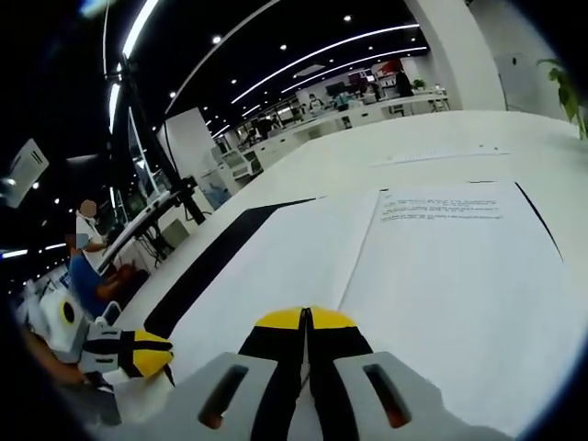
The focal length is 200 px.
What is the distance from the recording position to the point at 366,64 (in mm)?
4377

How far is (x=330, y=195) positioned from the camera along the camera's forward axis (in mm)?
297

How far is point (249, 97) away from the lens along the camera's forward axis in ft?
15.896

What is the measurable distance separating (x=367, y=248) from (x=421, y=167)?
0.195 metres

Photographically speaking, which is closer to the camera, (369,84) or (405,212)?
(405,212)

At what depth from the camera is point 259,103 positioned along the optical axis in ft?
16.509

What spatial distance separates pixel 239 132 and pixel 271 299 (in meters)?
6.040

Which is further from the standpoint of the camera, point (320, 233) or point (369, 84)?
point (369, 84)

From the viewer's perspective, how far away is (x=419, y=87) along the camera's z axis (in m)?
3.246

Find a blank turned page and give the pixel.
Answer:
[277, 258]

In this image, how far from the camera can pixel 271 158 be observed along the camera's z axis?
2.594 m

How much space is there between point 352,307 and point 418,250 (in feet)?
0.219

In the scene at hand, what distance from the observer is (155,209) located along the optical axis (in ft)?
1.137

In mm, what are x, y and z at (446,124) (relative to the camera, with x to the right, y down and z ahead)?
(436, -305, 401)

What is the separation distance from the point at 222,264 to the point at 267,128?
489.2cm

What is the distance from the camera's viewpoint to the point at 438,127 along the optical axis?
39.9 centimetres

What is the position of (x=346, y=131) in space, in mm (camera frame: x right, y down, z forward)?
(204, -426, 791)

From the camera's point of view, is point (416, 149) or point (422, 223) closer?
point (422, 223)
